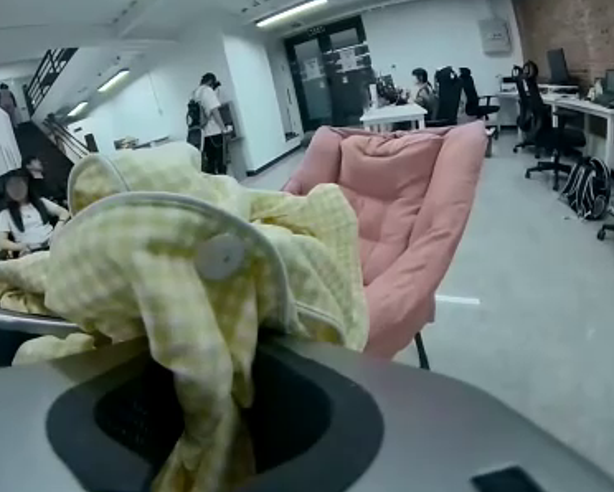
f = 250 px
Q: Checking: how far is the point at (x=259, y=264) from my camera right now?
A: 9 centimetres
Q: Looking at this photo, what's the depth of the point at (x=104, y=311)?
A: 7 centimetres
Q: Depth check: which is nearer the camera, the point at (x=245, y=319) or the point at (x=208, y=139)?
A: the point at (x=245, y=319)
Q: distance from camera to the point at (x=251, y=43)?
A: 347 centimetres
